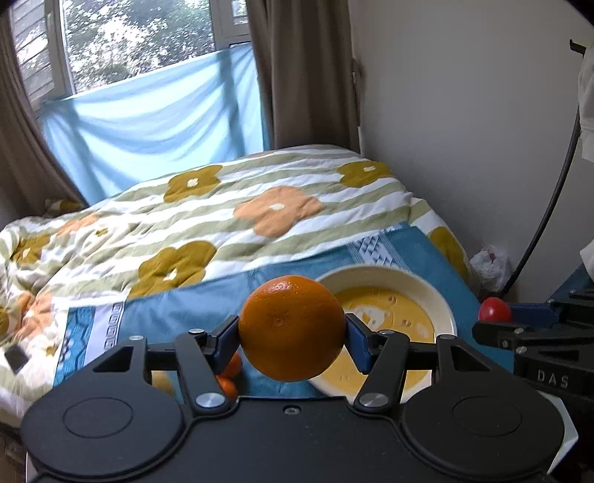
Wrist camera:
- How wide should I open the fingers to get around the orange at (291, 321)?
A: 2.6 centimetres
B: 1.3 centimetres
C: 5.1 centimetres
- C
- What is the Euclidean distance between the flowered quilt at (211, 222) and the blue cloth at (188, 114)?
A: 23.9 centimetres
B: 56.2 centimetres
C: 86.1 centimetres
D: 36.7 centimetres
- C
